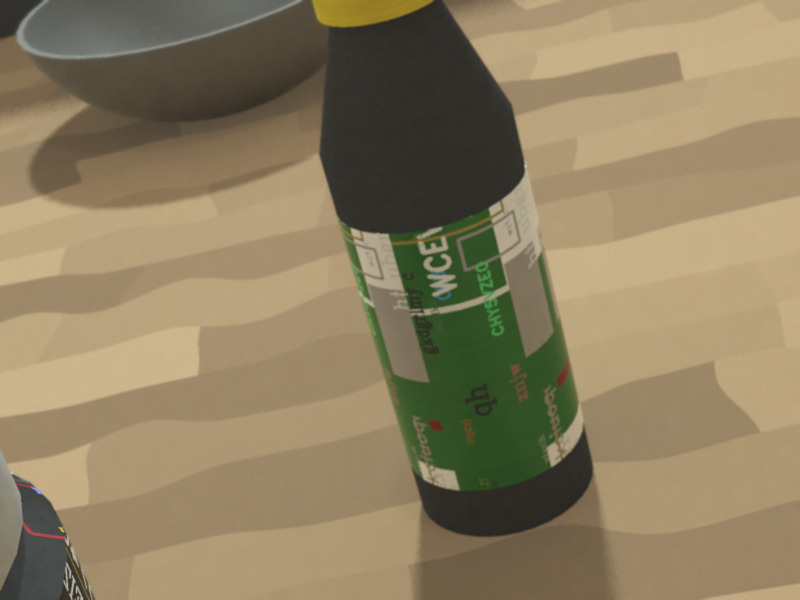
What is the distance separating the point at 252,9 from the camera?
779mm

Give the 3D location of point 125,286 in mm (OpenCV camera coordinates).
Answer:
(-102, -5, 571)

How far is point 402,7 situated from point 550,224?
0.209m

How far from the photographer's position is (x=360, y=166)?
345 millimetres

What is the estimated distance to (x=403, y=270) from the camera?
0.355 m

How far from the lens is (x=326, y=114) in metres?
0.352

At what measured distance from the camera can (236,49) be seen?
640 mm

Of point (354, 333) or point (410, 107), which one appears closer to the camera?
point (410, 107)

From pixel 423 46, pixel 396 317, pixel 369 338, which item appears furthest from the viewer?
pixel 369 338

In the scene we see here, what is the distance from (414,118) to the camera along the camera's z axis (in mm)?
339

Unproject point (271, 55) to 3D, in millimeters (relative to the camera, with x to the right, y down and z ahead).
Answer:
(-54, -103, 651)

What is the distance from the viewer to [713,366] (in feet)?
1.420

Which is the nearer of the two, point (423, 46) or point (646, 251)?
point (423, 46)

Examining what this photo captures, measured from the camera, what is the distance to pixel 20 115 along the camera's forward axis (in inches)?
30.47

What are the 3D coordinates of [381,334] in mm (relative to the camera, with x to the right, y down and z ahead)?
(-4, 8, 373)

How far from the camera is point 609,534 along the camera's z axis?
0.381m

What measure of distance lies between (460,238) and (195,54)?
317mm

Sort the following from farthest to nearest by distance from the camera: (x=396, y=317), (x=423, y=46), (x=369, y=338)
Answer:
(x=369, y=338), (x=396, y=317), (x=423, y=46)

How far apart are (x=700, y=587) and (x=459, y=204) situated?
10.5cm

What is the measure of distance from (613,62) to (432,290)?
12.40 inches

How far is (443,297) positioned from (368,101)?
4.9 centimetres

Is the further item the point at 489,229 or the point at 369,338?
the point at 369,338
